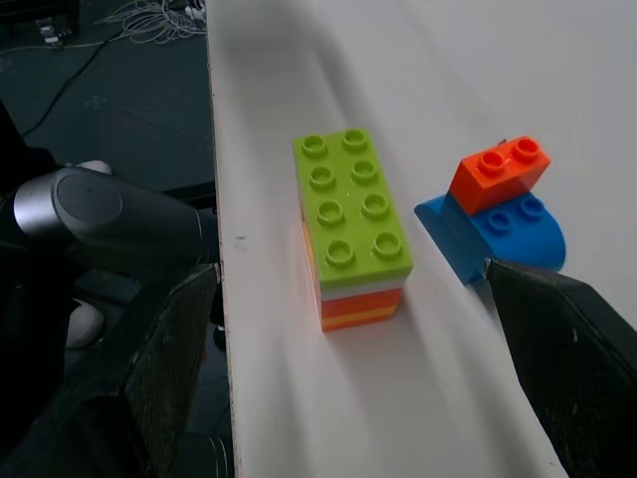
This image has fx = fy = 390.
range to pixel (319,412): 15.6cm
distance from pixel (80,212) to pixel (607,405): 37.7cm
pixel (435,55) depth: 26.2cm
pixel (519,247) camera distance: 15.4cm
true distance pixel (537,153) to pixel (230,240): 14.0cm
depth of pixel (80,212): 33.9cm
